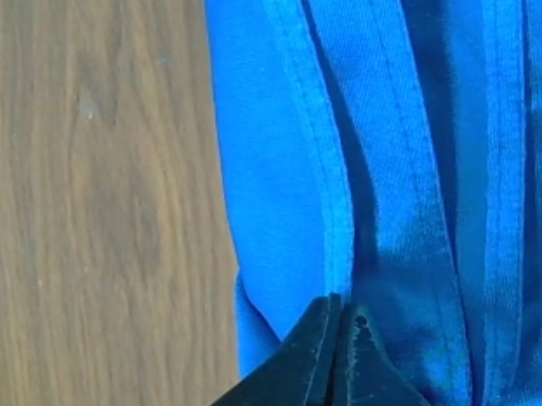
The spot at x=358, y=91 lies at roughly 5.6 inches from the camera.
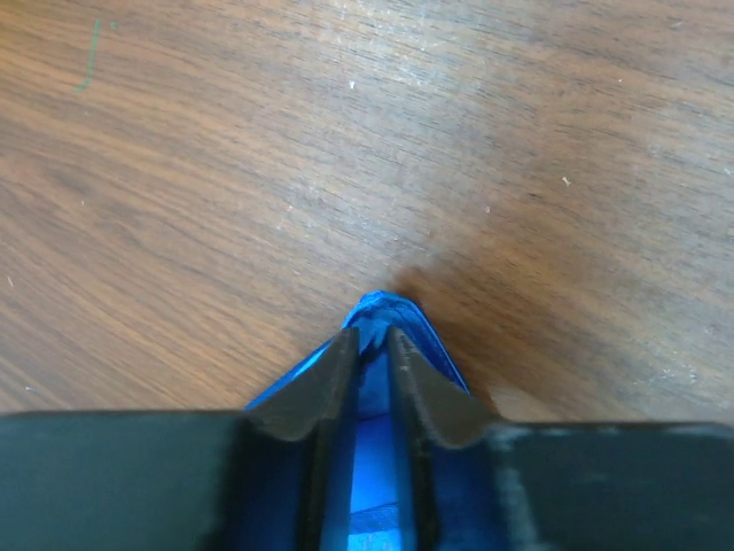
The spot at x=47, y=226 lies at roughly 8.9 inches from the camera.
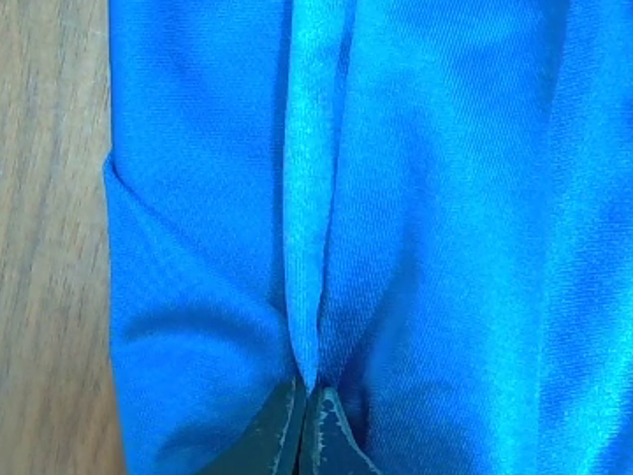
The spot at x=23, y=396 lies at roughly 5.8 inches from the camera.
